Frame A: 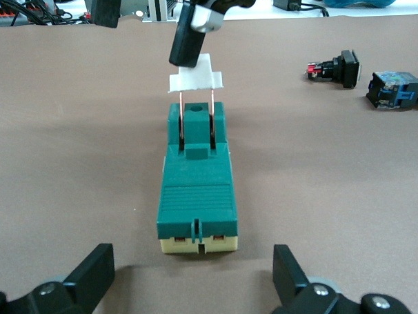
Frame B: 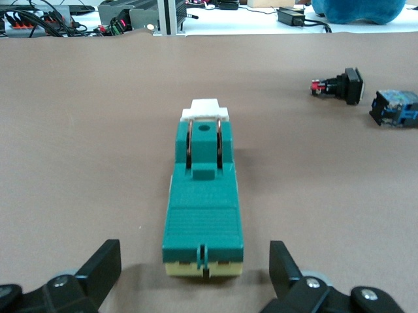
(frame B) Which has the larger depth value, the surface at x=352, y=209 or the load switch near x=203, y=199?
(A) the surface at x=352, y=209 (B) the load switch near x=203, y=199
(A)

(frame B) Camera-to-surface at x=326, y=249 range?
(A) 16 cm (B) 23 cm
(A)

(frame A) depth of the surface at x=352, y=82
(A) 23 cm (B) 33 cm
(B)

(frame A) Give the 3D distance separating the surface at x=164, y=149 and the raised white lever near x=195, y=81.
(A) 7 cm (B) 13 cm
(A)

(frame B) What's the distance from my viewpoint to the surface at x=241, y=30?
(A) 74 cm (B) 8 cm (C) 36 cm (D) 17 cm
(A)

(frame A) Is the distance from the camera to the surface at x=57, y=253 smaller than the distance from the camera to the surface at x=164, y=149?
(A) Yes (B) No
(A)

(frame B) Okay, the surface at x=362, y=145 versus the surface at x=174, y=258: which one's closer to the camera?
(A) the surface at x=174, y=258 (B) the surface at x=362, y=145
(A)

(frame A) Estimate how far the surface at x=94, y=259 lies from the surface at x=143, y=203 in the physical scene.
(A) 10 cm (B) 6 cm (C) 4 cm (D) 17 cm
(B)

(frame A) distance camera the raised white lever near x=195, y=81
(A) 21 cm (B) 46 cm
(A)

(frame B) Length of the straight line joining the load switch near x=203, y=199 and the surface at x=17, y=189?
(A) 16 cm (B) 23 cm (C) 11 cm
(A)

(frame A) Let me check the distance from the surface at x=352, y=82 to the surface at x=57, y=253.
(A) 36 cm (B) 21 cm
(A)

